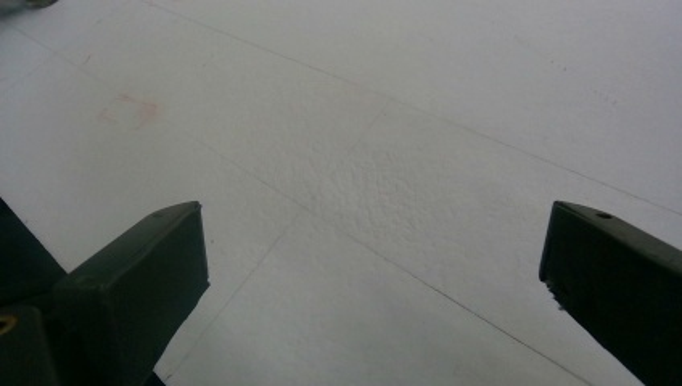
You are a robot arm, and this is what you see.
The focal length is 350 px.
Relative to the camera, the spot at x=251, y=250 sits at a depth of 0.192 m.
A straight line from the spot at x=262, y=145 to the white table near x=362, y=121 would be 0.066 m long.
The image puts the spot at x=152, y=304 at a depth of 0.069 m.
Of the spot at x=188, y=95 and the white table near x=362, y=121, the one farther from the camera is the spot at x=188, y=95.
The spot at x=42, y=254 is at a depth of 0.212 m.
The spot at x=279, y=131 sits 0.231 m from the camera.
The spot at x=121, y=135 appears at a camera distance of 0.253 m.
